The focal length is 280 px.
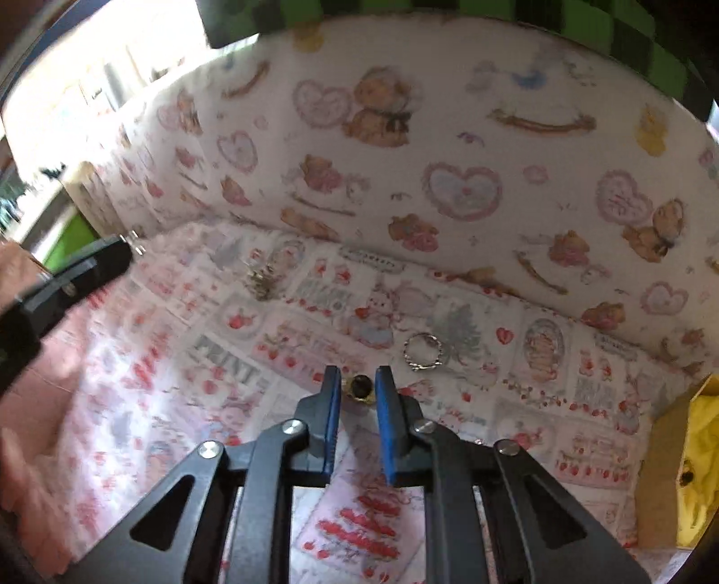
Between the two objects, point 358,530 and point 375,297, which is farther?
point 375,297

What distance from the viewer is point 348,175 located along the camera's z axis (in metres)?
0.126

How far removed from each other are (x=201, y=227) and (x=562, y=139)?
0.270 m

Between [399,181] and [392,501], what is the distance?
14.7 cm

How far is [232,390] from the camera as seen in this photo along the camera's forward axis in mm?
133

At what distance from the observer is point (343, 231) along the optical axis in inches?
6.56

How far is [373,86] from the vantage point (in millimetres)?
80

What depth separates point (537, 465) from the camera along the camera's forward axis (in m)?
0.056

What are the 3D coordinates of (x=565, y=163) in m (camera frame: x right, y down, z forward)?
(0.077, -0.051, 0.070)

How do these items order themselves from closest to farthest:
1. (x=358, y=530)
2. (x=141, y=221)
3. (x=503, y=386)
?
(x=358, y=530), (x=503, y=386), (x=141, y=221)

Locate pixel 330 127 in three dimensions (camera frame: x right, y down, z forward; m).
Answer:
(-0.012, -0.078, 0.104)

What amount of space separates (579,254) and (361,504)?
0.154 m

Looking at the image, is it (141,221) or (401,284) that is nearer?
(401,284)

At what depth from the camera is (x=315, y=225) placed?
0.173 meters

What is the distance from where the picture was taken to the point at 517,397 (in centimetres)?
11.6

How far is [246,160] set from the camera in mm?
143

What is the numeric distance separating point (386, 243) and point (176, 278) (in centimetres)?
17.0

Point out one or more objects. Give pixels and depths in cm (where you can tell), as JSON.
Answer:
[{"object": "thin silver ring", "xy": [423, 351]}, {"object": "dark stone", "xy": [360, 387], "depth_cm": 12.8}]
